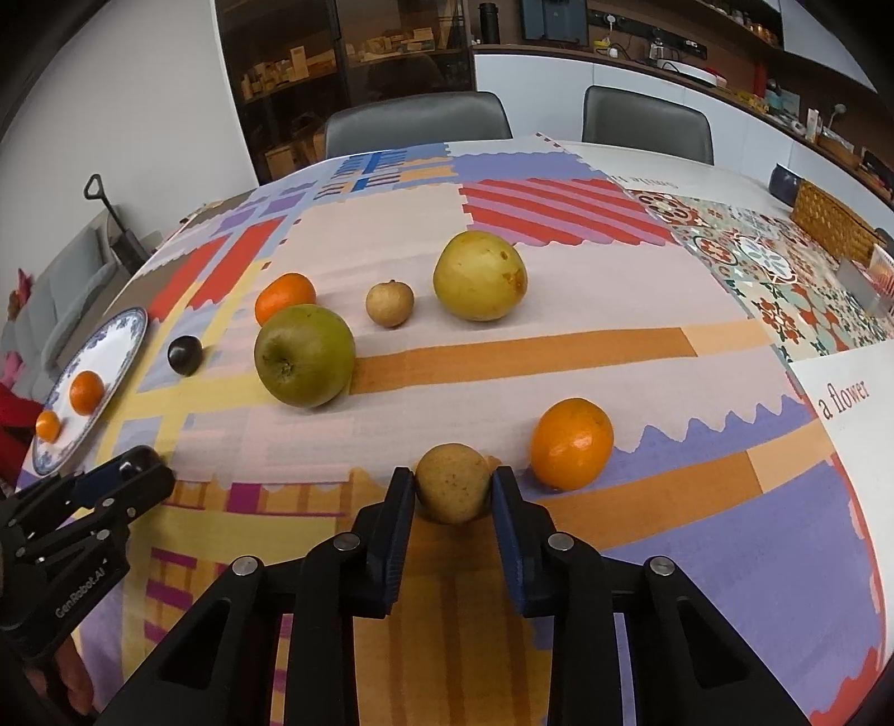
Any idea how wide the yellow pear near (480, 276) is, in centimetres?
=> 4.7
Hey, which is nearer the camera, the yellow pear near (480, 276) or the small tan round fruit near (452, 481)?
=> small tan round fruit
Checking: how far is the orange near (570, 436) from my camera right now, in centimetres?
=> 11.3
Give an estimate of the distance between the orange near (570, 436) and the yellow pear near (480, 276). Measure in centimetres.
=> 8.8
